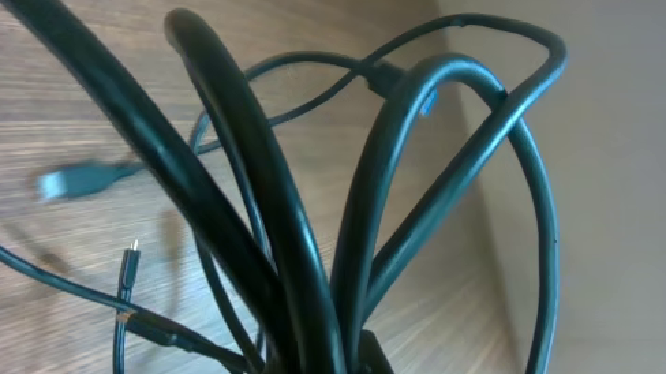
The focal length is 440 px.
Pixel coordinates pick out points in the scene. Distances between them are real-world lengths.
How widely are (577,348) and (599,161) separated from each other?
0.315 meters

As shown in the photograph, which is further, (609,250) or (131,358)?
(609,250)

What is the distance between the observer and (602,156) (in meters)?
0.676

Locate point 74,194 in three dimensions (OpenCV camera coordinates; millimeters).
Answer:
(-156, 5, 264)

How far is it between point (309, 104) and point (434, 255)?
0.288 m

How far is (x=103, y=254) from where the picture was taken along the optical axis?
0.887 feet

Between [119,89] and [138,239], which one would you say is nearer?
[119,89]

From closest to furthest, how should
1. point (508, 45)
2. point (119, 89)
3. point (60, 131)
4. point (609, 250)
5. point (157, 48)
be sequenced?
point (119, 89) < point (60, 131) < point (157, 48) < point (609, 250) < point (508, 45)

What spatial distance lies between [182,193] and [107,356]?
0.802ft

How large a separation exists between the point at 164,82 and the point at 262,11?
0.145 meters

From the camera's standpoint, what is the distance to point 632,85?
64.4cm

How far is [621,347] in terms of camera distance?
2.281ft

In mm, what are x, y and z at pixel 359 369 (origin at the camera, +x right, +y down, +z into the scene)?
(4, 30, 73)

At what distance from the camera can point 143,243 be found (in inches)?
11.52

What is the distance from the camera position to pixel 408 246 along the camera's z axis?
94 mm

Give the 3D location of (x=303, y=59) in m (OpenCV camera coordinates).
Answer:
(-0.030, -0.131, 0.457)

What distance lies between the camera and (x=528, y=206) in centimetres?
75.0

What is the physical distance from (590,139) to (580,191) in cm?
8.3

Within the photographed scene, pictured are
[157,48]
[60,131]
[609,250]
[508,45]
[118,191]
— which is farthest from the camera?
[508,45]

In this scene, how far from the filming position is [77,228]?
262 millimetres

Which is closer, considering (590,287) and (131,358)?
(131,358)

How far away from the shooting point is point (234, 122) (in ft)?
0.225

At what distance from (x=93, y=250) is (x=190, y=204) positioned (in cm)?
23.6
